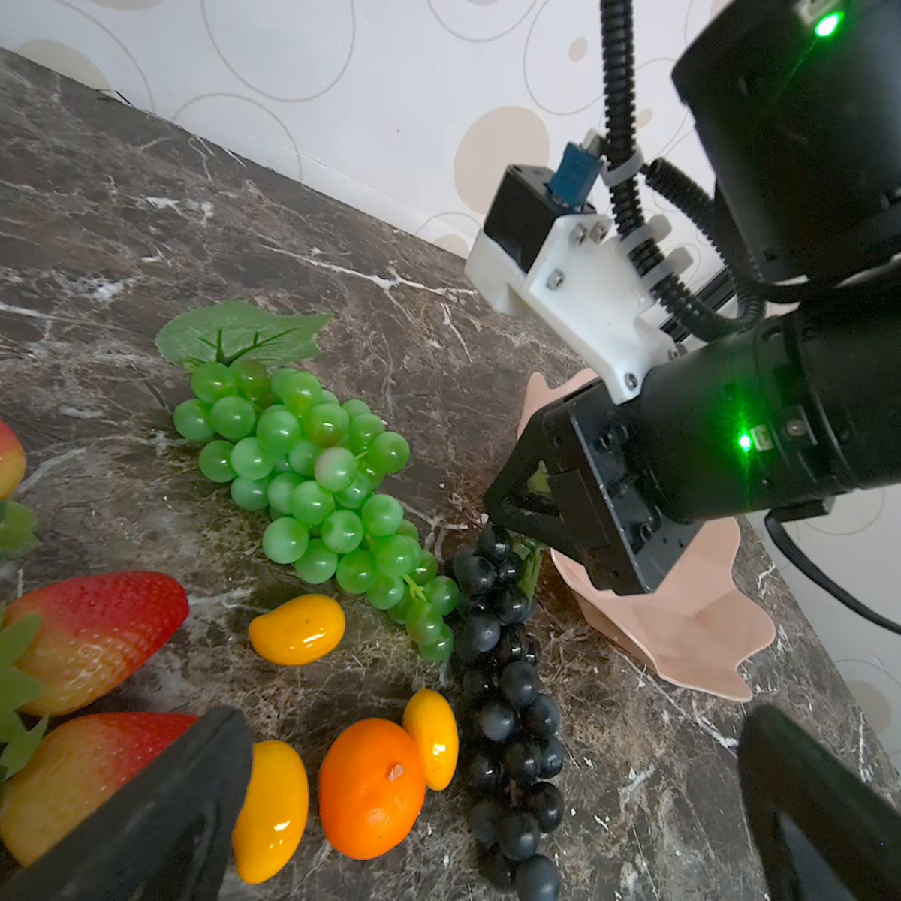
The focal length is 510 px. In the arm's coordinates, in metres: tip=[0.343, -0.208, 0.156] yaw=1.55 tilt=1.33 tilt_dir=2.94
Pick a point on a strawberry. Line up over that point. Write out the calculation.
Strawberry: pixel (100, 748)
Spot straight below the gripper: (241, 861)
Error right in the picture ≈ -0.053 m
Error up in the picture ≈ 0.019 m
Picture right, in the arm's axes = (cos(yaw), sin(yaw)) = (cos(1.55), sin(1.55)) = (0.021, 1.000)
Picture up, in the arm's axes = (-sin(yaw), cos(yaw)) = (-1.000, 0.021)
Move = error right · picture right + error up · picture up = -0.053 · (0.021, 1.000) + 0.019 · (-1.000, 0.021) = (-0.020, -0.053) m
Target = tip + move = (0.343, -0.208) + (-0.020, -0.053) = (0.323, -0.261) m
Length of the move = √((-0.020)² + (-0.053)²) = 0.057 m
Already lined up (within 0.02 m)? 0.057 ≥ 0.02, so no
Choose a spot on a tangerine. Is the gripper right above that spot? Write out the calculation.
Tangerine: pixel (370, 777)
Spot straight below the gripper: (241, 861)
Error right in the picture ≈ 0.033 m
Error up in the picture ≈ 0.025 m
Picture right, in the arm's axes = (cos(yaw), sin(yaw)) = (cos(1.55), sin(1.55)) = (0.021, 1.000)
Picture up, in the arm's axes = (-sin(yaw), cos(yaw)) = (-1.000, 0.021)
Move = error right · picture right + error up · picture up = 0.033 · (0.021, 1.000) + 0.025 · (-1.000, 0.021) = (-0.024, 0.034) m
Target = tip + move = (0.343, -0.208) + (-0.024, 0.034) = (0.319, -0.174) m
Length of the move = √((-0.024)² + 0.034²) = 0.042 m
Lined up (within 0.02 m)? 0.042 ≥ 0.02, so no
